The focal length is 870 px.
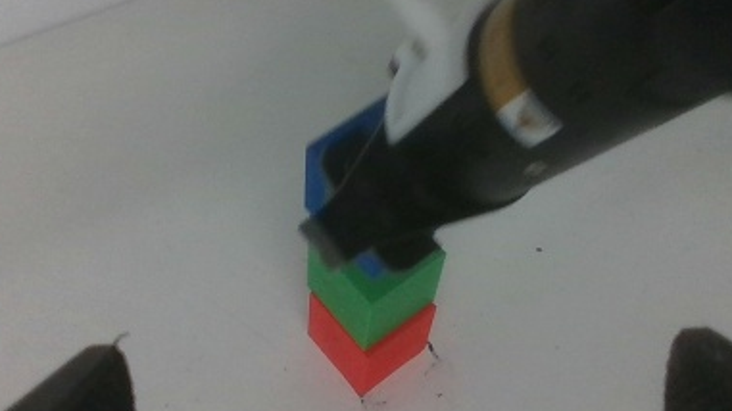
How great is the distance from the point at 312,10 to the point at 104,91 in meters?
0.17

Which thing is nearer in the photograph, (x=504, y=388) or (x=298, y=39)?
(x=504, y=388)

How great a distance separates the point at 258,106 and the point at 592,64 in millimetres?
434

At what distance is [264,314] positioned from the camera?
51.9 cm

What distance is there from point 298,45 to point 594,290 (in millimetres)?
282

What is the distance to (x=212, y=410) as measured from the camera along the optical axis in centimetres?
48.4

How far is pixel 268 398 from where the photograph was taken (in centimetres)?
49.0

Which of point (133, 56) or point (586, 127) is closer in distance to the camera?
point (586, 127)

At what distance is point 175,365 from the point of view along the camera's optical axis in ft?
1.64

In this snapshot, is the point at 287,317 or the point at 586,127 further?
the point at 287,317

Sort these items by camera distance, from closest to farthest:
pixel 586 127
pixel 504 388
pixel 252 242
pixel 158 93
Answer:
pixel 586 127
pixel 504 388
pixel 252 242
pixel 158 93

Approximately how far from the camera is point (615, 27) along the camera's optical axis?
7.53 inches

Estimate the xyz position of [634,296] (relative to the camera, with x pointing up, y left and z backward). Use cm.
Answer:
(-5.6, -16.6, -53.7)

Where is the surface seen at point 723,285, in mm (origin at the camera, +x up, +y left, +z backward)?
(-50, -224, -545)

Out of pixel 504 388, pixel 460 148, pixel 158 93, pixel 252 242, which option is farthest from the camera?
pixel 158 93

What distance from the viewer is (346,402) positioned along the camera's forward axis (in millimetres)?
491

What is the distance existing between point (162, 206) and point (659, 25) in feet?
1.41

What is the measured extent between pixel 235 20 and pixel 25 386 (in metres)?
0.31

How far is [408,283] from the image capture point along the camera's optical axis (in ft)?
1.40

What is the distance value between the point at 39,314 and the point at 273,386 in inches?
5.76

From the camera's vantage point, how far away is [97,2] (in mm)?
664

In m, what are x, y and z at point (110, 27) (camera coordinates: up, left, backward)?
(0.133, 0.191, -0.653)

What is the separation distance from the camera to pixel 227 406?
486 mm
